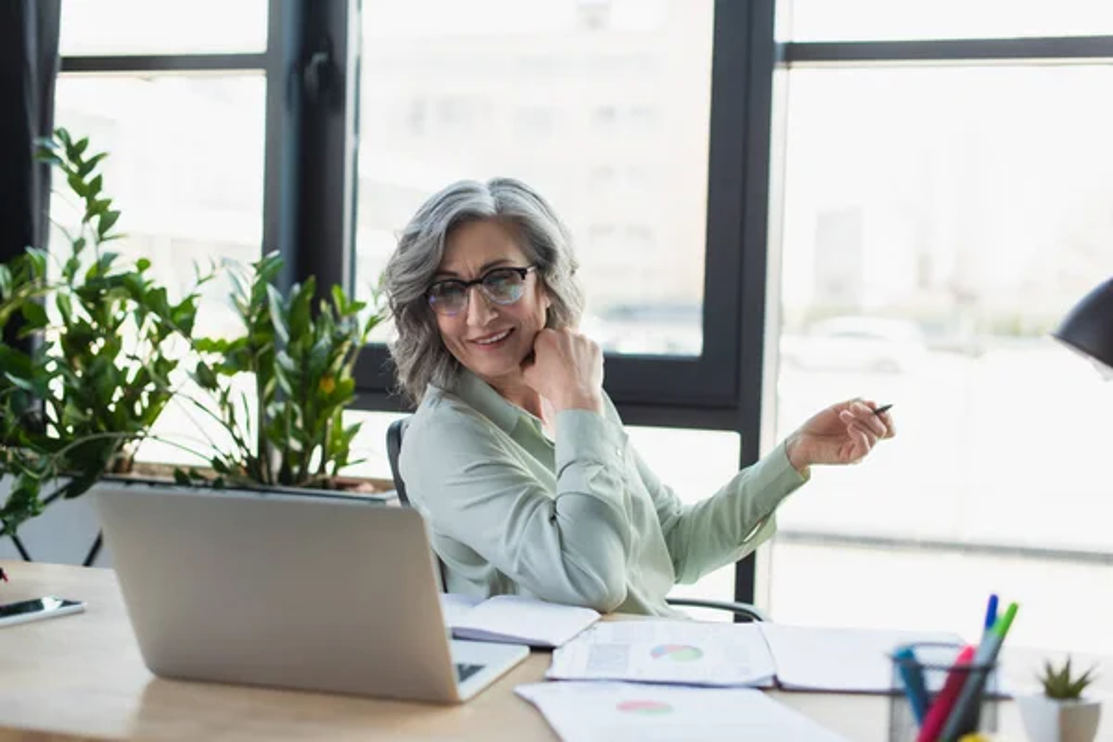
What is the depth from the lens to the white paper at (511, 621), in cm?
176.4
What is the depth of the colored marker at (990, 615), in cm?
118.0
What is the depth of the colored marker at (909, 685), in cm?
109.4
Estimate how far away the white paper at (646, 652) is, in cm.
156.4
